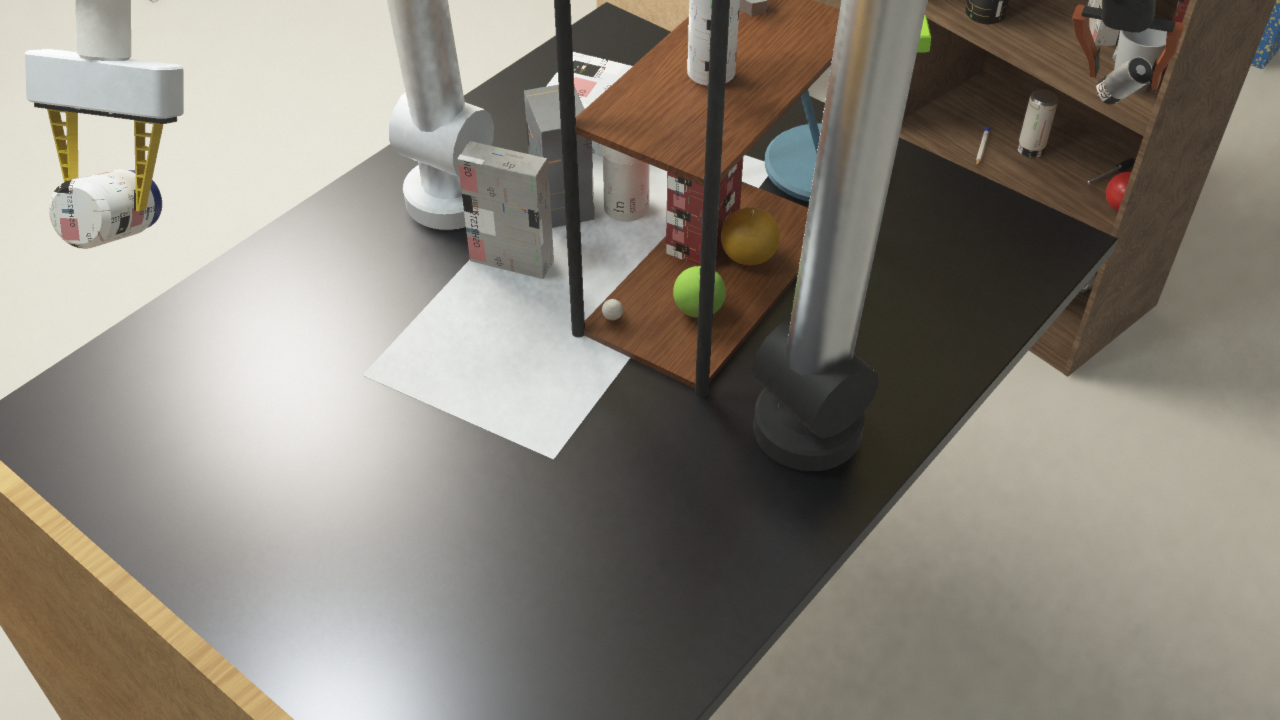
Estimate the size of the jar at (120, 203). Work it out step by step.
True size ≈ 10.5 cm
Endpoints: (51, 221), (160, 194)
Size in pixels = √((160 − 51)² + (221 − 194)²) = 112 px
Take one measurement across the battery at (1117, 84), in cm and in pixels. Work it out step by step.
True size ≈ 6.5 cm
Endpoints: (1099, 97), (1149, 64)
Size in pixels = √((1149 − 1099)² + (97 − 64)²) = 60 px
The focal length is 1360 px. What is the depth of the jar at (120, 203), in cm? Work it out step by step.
Distance = focal length × true size / size in pixels = 1360 × 10.5 / 112 = 127.5 cm
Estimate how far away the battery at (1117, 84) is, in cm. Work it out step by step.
Distance = focal length × true size / size in pixels = 1360 × 6.5 / 60 = 147.3 cm
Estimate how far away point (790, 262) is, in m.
1.75
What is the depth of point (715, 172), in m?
1.36
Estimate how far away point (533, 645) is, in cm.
138.2
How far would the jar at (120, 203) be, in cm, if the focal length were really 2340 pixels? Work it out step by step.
Distance = focal length × true size / size in pixels = 2340 × 10.5 / 112 = 219.4 cm
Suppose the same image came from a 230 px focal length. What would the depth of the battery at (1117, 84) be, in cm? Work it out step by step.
Distance = focal length × true size / size in pixels = 230 × 6.5 / 60 = 24.9 cm
